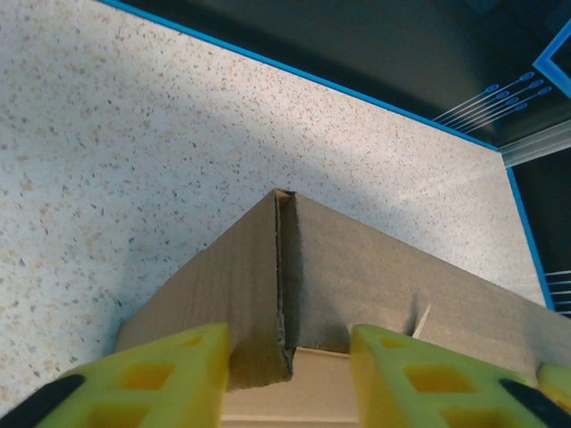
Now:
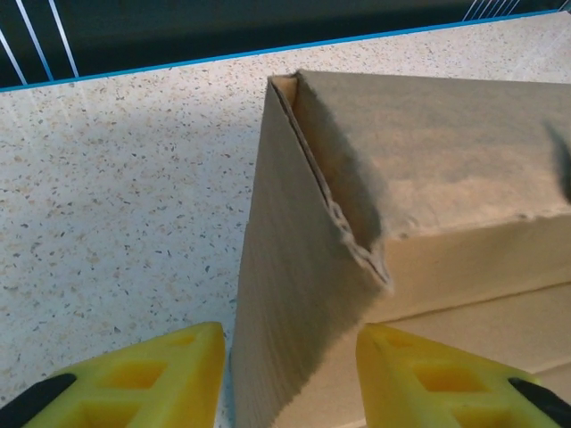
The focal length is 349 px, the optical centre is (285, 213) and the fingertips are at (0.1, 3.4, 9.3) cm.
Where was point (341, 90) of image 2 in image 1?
[314, 224]
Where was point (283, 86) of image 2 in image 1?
[280, 197]
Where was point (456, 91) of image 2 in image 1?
[380, 248]
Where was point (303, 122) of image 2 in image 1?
[283, 232]
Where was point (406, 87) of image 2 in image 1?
[353, 235]
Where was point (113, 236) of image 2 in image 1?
[56, 172]
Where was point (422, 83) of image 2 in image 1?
[364, 233]
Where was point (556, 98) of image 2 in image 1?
[433, 275]
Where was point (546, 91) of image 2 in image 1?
[431, 266]
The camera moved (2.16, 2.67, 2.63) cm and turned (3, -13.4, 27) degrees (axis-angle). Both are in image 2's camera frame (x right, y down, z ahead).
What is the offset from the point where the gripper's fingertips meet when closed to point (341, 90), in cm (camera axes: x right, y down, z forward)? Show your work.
Same point in image 1: (314, 224)
Lens distortion: small
Corrected for the turn = (314, 224) rotated by (-3, 13.4, -27) degrees = (403, 208)
Parallax in y = 208 − 90 = 118 px
Pixels from centre = 208 − 213 = -5 px
Depth = (focal length × move down − pixels from centre × move ahead) ÷ parallax = (349 × 2.67 − (-5) × 2.63) ÷ 118 = (931.83 − (-13.15)) ÷ 118 = 944.98 ÷ 118 = 8.0 cm
Right of the camera = (x − centre x) × depth ÷ focal length = (341 − 285) × 8.0 ÷ 349 = 1.3 cm
Down from the camera = (y − centre y) × depth ÷ focal length = (90 − 213) × 8.0 ÷ 349 = -2.8 cm
Offset = (right, down, depth) − fingertips = (1.3, -2.8, 8.0) − (0.1, 3.4, 9.3) = (1.2, -6.2, -1.3) cm
Between the fingers? no
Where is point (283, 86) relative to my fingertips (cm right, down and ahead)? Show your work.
Same point in image 1: (280, 197)
Lens distortion: small
Corrected for the turn = (280, 197) rotated by (-3, 13.4, -27) degrees = (357, 199)
Parallax in y = 199 − 86 = 113 px
Pixels from centre = 199 − 213 = -14 px
Depth = (focal length × move down − pixels from centre × move ahead) ÷ parallax = (349 × 2.67 − (-14) × 2.63) ÷ 113 = (931.83 − (-36.82)) ÷ 113 = 968.65 ÷ 113 = 8.6 cm
Right of the camera = (x − centre x) × depth ÷ focal length = (283 − 285) × 8.6 ÷ 349 = 0.0 cm
Down from the camera = (y − centre y) × depth ÷ focal length = (86 − 213) × 8.6 ÷ 349 = -3.1 cm
Offset = (right, down, depth) − fingertips = (0.0, -3.1, 8.6) − (0.1, 3.4, 9.3) = (-0.1, -6.5, -0.7) cm
Between the fingers? no
